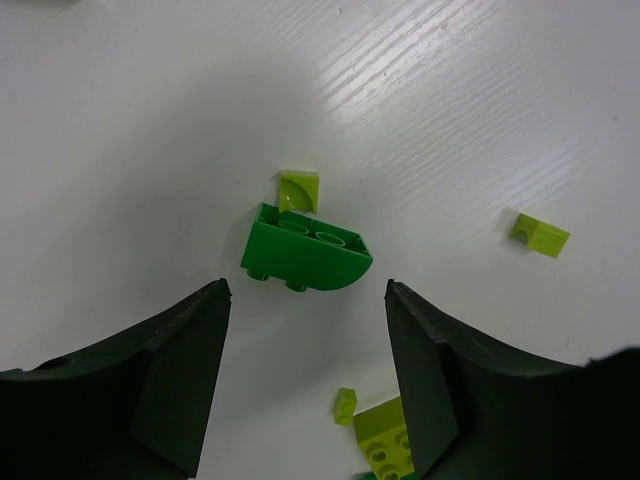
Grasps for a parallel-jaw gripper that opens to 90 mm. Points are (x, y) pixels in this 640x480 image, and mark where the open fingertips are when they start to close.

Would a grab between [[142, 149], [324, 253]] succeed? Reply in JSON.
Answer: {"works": false, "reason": "finger_hits_object"}

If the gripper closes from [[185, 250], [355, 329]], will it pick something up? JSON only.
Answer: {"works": false, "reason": "slips"}

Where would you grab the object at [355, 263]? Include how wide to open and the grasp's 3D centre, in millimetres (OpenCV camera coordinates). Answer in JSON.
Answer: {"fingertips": [[223, 244], [388, 225]], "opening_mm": 71, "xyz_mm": [-7, -2, 169]}

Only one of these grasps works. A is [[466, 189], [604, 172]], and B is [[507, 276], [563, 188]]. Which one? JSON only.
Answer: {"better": "B", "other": "misses"}

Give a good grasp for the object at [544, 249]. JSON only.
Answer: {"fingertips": [[514, 266], [554, 198]]}

